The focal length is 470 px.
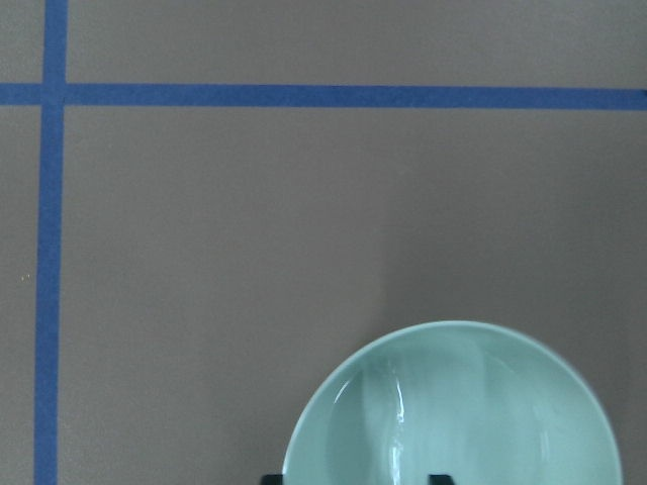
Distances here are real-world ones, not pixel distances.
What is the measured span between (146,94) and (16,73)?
0.189ft

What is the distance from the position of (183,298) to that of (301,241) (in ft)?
0.19

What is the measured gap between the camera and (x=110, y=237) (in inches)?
8.08

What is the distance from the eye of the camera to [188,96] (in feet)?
0.68

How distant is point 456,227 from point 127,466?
0.18m

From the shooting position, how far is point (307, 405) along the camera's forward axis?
205mm

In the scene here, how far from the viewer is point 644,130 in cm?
21.5

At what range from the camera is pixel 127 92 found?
207 mm

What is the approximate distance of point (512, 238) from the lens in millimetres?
212

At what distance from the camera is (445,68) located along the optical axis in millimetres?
212

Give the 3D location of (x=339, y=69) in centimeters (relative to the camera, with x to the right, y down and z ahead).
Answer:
(0.7, -7.9, 21.0)

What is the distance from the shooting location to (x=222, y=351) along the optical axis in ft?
0.68

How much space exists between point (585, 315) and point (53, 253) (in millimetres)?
239

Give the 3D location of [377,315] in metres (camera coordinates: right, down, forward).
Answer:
(0.024, 0.032, 0.209)

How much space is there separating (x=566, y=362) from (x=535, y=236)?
0.06 metres

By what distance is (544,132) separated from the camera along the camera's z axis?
21.3cm

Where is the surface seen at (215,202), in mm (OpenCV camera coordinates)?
(-48, -19, 207)

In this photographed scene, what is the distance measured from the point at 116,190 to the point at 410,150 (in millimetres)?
131
